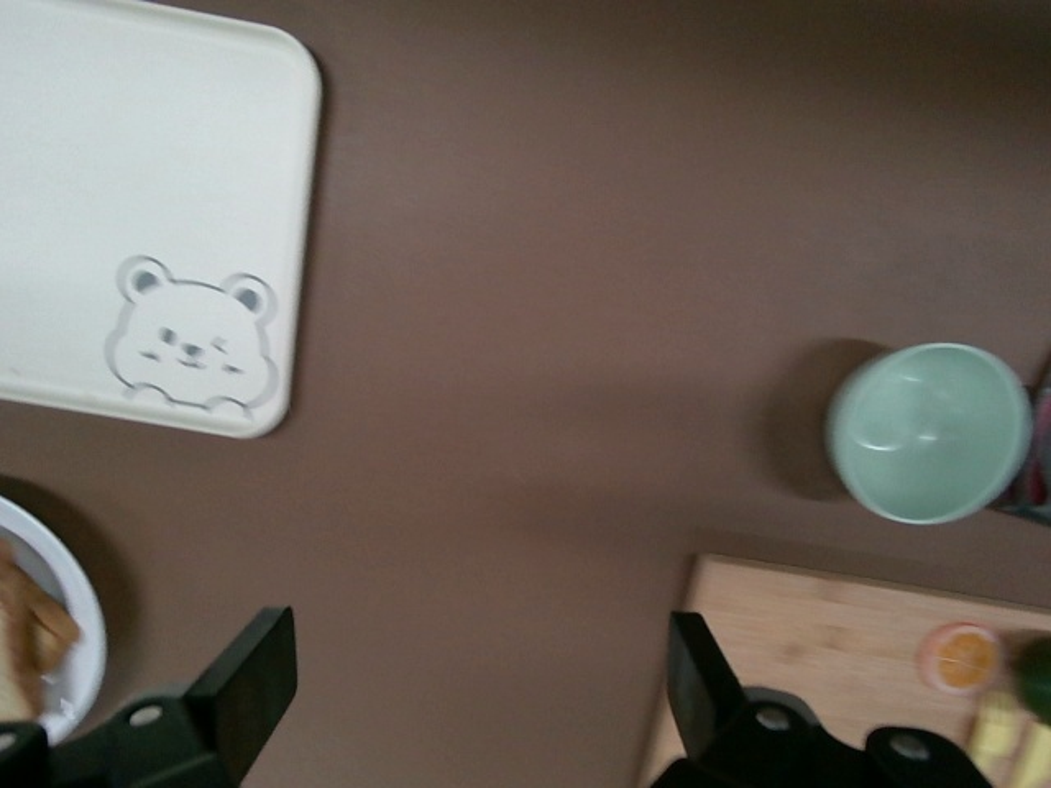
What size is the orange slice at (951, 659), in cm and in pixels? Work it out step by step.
Actual size ≈ 6.1 cm
Edges: (920, 659), (1002, 659)
Apparent size = 1002 - 920 = 82 px
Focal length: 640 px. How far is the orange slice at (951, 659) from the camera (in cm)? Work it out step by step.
Distance from the camera = focal length · actual size / apparent size = 640 · 6.1 / 82 = 47.6 cm
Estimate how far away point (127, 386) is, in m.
0.446
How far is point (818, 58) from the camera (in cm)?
41.3
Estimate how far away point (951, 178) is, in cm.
42.7
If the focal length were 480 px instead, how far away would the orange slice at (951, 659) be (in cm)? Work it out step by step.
Distance from the camera = focal length · actual size / apparent size = 480 · 6.1 / 82 = 35.7 cm
